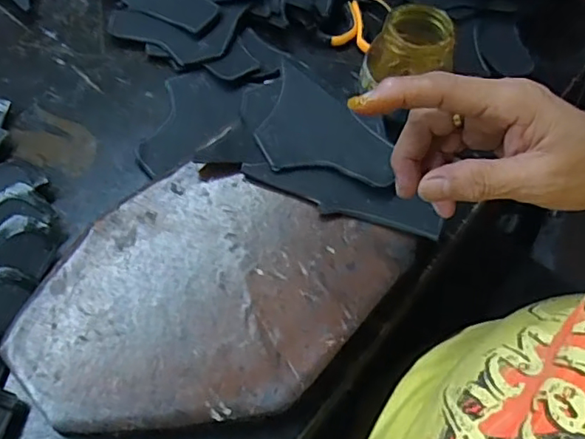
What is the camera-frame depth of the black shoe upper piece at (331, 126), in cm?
42.9
